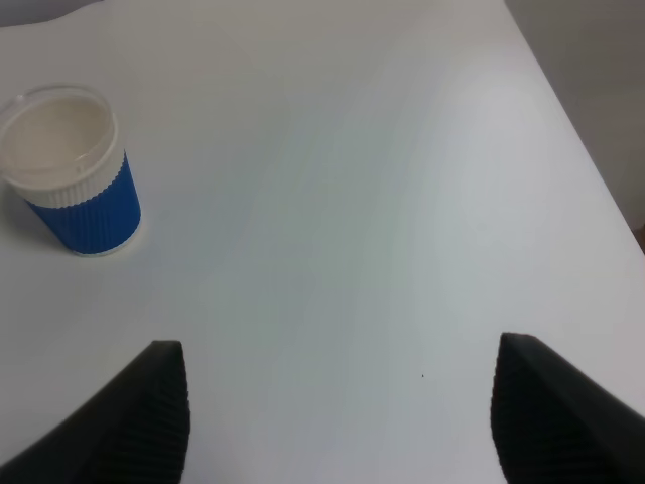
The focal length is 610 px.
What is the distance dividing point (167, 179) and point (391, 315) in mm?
215

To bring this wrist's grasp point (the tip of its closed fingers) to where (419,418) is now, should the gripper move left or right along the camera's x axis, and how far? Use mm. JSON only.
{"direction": "right", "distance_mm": 55}

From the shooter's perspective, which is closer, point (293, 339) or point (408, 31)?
point (293, 339)

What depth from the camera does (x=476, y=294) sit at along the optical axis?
43.6 centimetres

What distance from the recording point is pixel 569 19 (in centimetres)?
103.7

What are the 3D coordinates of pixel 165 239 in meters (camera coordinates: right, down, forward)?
(-0.119, -0.003, 0.459)

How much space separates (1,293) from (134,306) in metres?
0.09

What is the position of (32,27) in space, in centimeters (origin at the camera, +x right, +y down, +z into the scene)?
(-29.3, -21.6, 62.3)

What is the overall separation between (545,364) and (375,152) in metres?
0.43

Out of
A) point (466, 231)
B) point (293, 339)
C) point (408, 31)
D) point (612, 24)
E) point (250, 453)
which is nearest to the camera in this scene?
point (250, 453)

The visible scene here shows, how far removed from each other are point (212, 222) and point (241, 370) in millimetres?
131

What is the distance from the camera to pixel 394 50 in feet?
2.03

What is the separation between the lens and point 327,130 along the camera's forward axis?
0.55m

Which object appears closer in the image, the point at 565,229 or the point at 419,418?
the point at 419,418

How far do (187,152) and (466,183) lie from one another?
0.23 m

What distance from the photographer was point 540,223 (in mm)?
482

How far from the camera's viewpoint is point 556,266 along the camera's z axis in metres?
0.46

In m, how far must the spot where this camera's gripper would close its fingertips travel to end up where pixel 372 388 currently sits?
0.27

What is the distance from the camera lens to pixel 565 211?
49.2cm

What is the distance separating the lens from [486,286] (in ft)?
1.45

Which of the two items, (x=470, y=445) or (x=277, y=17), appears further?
(x=277, y=17)

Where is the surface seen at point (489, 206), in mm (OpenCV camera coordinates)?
(132, -29, 492)

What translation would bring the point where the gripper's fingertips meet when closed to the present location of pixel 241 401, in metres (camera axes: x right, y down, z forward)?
(-0.053, 0.067, 0.257)

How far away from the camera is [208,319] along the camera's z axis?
0.41 metres

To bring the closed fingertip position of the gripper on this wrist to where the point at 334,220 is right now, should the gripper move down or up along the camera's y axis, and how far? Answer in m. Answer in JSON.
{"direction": "up", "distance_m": 0.048}

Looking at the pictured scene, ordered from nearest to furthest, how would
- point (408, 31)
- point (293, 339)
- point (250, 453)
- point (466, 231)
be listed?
point (250, 453) → point (293, 339) → point (466, 231) → point (408, 31)

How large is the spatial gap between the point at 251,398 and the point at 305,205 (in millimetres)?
169
